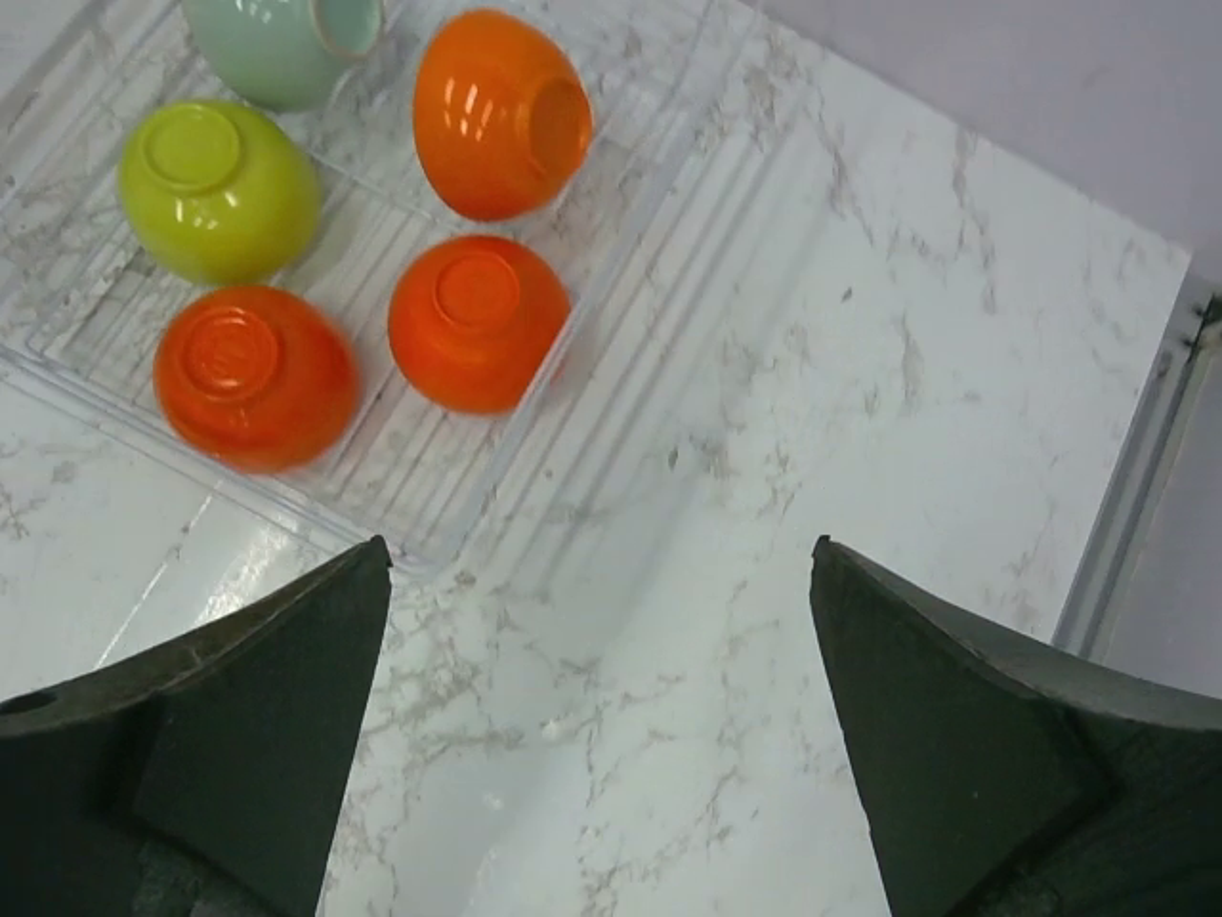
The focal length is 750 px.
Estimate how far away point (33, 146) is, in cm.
48.1
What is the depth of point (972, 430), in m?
0.514
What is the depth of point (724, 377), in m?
0.501
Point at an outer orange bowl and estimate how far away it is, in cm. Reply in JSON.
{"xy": [503, 119], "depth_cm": 40.1}
